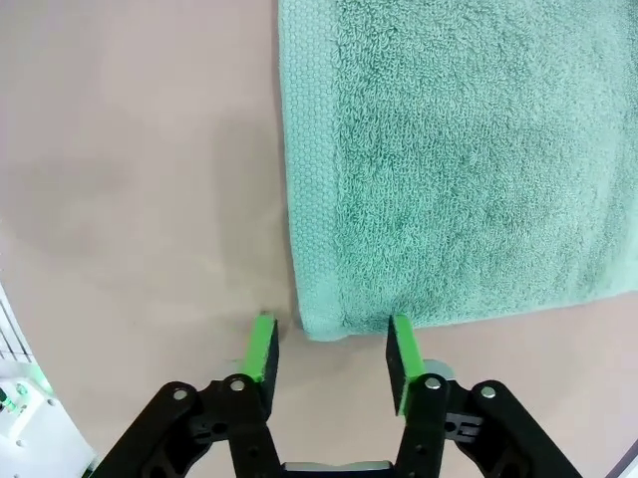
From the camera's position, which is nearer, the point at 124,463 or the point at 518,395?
the point at 124,463

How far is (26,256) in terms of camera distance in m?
0.132

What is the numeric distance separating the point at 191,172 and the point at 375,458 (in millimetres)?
199

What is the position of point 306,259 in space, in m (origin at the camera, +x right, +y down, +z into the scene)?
(-0.006, 0.005, 0.141)

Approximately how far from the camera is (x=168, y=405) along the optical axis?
0.087 metres

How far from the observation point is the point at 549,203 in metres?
0.137

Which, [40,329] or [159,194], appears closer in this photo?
[159,194]

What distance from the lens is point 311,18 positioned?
10.5 centimetres

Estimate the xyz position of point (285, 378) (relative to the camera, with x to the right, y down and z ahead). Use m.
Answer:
(-0.017, 0.065, 0.168)

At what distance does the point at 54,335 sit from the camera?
0.152 metres

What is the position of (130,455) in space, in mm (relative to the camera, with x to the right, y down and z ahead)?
(-46, 50, 68)

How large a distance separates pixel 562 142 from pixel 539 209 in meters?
0.032

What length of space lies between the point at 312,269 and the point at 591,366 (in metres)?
0.210

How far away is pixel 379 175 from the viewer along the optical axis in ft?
0.424

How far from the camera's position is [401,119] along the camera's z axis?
0.121 metres

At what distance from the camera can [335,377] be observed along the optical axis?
169mm

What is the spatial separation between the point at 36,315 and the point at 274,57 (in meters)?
0.172

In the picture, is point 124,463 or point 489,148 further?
point 489,148

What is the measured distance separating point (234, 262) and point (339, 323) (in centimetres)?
5.2

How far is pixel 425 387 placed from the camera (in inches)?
3.87

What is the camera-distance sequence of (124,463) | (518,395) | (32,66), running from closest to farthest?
(124,463)
(32,66)
(518,395)

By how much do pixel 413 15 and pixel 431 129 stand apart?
0.140 ft

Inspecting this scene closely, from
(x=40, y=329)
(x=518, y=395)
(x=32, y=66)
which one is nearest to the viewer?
(x=32, y=66)
